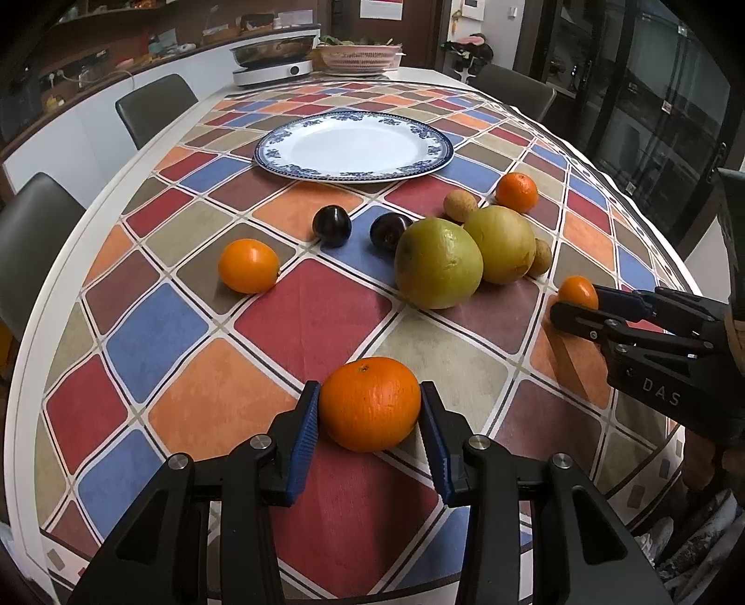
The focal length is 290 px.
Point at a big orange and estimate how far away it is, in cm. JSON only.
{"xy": [370, 403], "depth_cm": 9.3}
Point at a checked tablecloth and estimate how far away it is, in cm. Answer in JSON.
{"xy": [308, 317], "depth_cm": 15.5}
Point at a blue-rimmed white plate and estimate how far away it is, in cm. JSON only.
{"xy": [280, 154], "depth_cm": 25.4}
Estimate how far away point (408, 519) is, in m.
0.10
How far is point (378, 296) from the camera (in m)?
0.17
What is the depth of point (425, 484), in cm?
10.9
